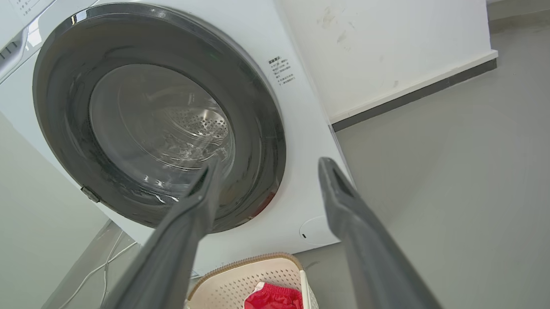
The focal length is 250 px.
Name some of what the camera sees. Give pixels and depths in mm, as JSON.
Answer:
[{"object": "washing machine door", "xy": [158, 124], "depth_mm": 526}]

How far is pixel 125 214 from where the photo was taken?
57.1 centimetres

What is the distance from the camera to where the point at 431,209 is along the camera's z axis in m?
0.642

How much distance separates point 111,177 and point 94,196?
59mm

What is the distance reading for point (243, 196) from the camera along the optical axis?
0.504 meters

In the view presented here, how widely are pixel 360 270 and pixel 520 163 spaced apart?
0.810 m

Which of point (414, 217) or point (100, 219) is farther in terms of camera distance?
point (100, 219)

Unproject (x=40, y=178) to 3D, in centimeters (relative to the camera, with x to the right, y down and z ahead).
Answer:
(-112.1, 11.5, 109.4)

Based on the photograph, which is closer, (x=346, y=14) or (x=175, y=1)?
(x=175, y=1)

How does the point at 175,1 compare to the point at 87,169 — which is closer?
the point at 175,1

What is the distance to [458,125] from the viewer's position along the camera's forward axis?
2.680 feet

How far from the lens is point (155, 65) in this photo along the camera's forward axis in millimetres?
412

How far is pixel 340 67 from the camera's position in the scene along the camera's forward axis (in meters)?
0.973

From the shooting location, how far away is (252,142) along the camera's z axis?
43.5 centimetres

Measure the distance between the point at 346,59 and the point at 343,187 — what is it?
976mm

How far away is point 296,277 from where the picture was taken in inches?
22.60

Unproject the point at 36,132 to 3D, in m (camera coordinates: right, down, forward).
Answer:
(-0.513, -0.048, 0.489)

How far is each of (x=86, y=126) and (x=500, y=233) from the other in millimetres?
893
